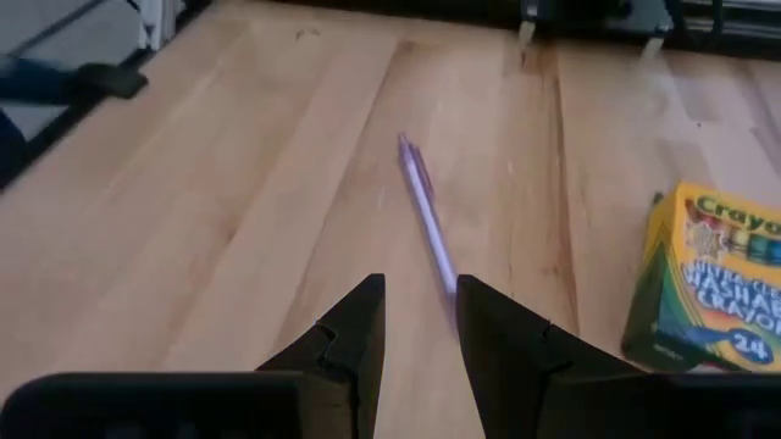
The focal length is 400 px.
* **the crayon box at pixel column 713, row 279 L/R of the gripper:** right
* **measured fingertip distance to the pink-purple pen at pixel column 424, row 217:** 12.1 cm
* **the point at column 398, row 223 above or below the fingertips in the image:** above
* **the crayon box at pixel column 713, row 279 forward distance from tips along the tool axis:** 6.3 cm
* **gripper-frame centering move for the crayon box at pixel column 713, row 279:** right by 13.8 cm; down by 3.1 cm
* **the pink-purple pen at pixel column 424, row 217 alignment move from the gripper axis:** right by 1.0 cm; down by 2.1 cm
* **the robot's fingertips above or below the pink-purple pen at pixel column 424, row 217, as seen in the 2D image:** below
